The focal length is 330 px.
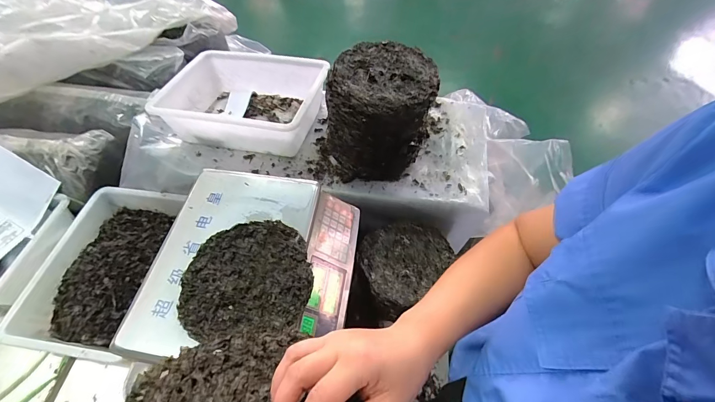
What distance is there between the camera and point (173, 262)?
1.710ft

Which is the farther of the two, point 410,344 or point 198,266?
point 198,266

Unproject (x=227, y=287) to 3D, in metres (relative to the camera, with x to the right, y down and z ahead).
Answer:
(-0.195, 0.129, 0.491)

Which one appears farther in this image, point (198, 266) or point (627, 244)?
point (198, 266)

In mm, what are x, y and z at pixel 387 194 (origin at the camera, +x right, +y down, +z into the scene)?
(66, -14, 728)

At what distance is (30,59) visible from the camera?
2.992 feet

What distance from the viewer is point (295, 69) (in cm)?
86.4

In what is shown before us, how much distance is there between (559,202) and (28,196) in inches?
44.16

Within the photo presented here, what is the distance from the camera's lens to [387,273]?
68.3 centimetres

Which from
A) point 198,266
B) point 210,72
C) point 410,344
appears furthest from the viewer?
point 210,72

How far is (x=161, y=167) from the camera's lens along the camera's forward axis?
31.23 inches

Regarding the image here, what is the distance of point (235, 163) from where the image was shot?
0.782 metres

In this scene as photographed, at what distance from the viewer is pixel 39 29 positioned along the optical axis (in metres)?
1.110

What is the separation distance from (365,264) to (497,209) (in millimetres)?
631

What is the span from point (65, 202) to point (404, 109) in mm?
858

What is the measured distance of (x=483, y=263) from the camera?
15.13 inches

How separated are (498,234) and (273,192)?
38.1 cm

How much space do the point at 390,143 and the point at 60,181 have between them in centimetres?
81.3

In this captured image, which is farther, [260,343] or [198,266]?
[198,266]

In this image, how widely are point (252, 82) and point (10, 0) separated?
938 mm

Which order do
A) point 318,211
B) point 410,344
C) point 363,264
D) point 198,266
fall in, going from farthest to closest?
point 363,264 > point 318,211 > point 198,266 > point 410,344

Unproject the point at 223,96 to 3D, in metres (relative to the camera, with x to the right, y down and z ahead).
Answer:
(-0.387, -0.301, 0.951)

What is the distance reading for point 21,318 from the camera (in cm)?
68.5
